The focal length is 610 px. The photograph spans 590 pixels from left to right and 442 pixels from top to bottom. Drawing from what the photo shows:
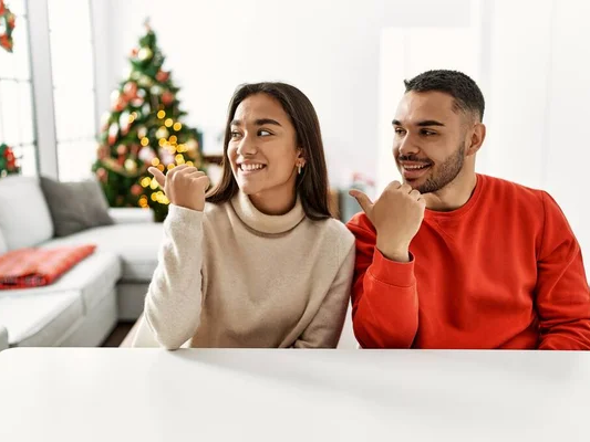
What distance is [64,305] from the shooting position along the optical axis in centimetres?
255

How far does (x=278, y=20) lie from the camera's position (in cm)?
617

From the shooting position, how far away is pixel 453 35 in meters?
5.42

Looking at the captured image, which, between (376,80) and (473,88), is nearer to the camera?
(473,88)

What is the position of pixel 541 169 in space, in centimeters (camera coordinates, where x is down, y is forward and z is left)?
(-25, 300, -121)

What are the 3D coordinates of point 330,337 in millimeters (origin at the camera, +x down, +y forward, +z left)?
(259, 1356, -78)

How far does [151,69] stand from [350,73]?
2.08 m

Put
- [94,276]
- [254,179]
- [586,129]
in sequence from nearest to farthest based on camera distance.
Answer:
[254,179], [586,129], [94,276]

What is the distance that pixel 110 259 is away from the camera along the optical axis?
3.39m

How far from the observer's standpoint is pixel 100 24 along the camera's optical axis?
6015 mm

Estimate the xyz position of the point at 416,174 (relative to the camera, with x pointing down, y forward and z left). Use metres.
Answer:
(-0.11, 1.46, -0.29)

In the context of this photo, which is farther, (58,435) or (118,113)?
(118,113)

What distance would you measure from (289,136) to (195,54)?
511cm

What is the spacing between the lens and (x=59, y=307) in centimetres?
249

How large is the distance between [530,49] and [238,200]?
234 cm

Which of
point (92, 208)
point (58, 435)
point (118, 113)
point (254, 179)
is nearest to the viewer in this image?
point (58, 435)

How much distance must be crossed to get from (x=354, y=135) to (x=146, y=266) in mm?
3342

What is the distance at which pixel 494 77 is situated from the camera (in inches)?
143

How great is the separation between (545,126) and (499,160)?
26.2 inches

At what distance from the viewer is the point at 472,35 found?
12.7ft

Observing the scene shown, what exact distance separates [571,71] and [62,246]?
106 inches

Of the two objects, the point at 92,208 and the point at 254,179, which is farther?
the point at 92,208

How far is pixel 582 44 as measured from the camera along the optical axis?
2572 mm
